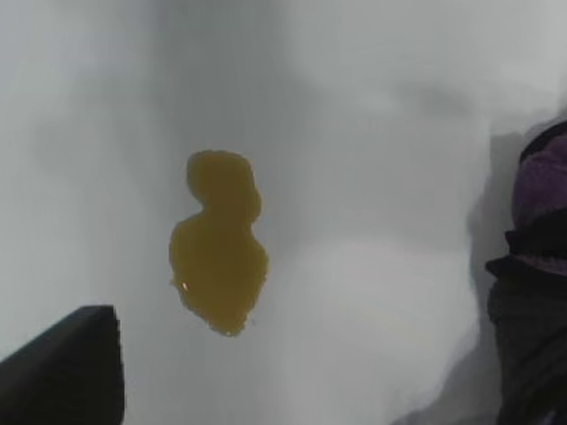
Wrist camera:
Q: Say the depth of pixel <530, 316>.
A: 0.21 m
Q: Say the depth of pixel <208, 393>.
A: 0.29 m
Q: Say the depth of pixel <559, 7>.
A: 0.23 m
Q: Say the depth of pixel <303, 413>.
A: 0.28 m
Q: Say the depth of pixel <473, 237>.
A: 0.25 m
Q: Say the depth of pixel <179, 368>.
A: 0.30 m
